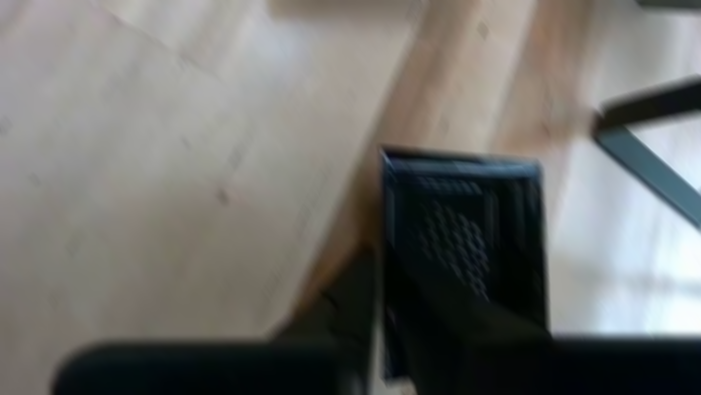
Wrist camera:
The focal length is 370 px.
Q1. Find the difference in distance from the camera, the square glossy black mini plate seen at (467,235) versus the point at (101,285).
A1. ~3.9 cm

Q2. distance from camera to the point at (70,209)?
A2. ~8.5 cm

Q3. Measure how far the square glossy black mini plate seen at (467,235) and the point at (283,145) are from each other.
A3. ~6.7 cm

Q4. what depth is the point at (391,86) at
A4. ~12.3 cm

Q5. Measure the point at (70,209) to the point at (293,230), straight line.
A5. ~5.3 cm

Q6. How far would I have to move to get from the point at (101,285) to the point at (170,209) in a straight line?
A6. ~2.3 cm

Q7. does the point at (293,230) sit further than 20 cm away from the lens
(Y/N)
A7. N

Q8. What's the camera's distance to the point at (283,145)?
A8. ~10.6 cm

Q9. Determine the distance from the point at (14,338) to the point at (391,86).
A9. ~11.7 cm

